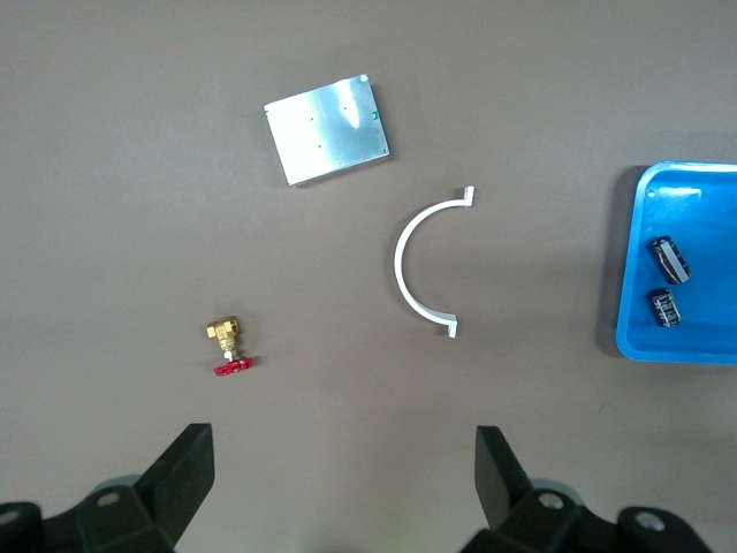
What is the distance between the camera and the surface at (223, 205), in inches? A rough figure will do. 23 in
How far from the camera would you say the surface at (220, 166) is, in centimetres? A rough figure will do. 58 cm
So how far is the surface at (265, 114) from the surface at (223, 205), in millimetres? 130 mm
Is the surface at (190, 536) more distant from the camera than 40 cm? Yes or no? Yes
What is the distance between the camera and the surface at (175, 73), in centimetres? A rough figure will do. 57 cm
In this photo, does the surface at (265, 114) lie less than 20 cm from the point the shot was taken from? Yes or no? No
